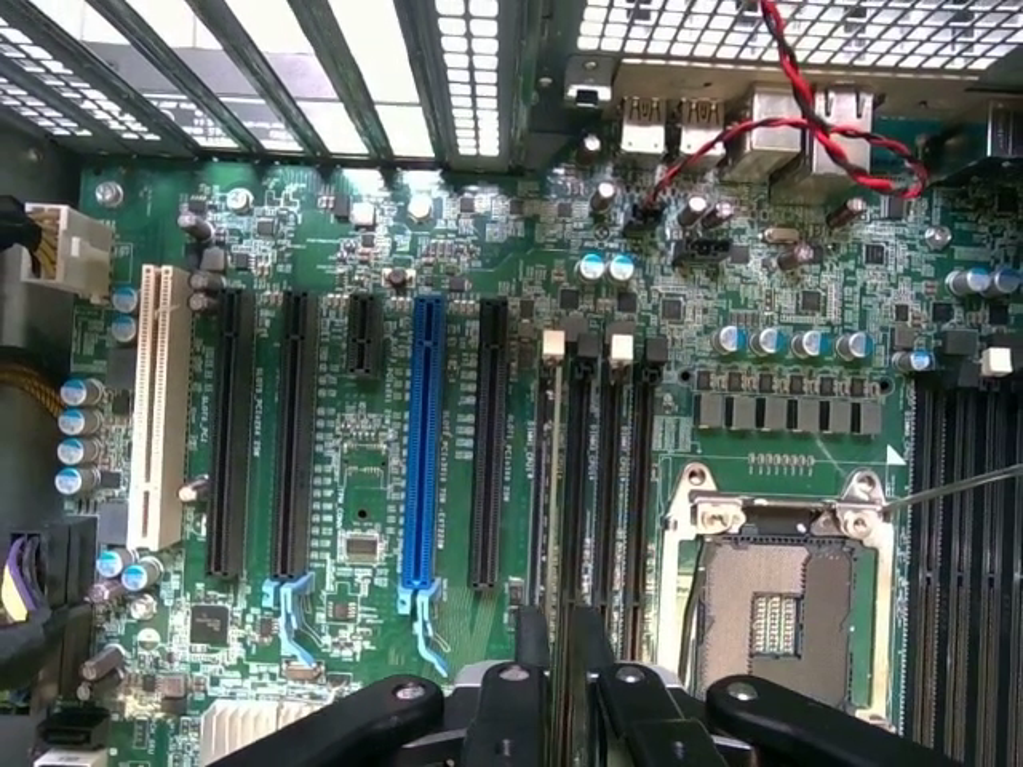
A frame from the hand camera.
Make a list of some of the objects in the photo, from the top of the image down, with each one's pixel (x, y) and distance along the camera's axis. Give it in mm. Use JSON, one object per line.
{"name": "white power connector", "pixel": [85, 245], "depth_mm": 184}
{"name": "green computer motherboard", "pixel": [782, 328], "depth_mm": 206}

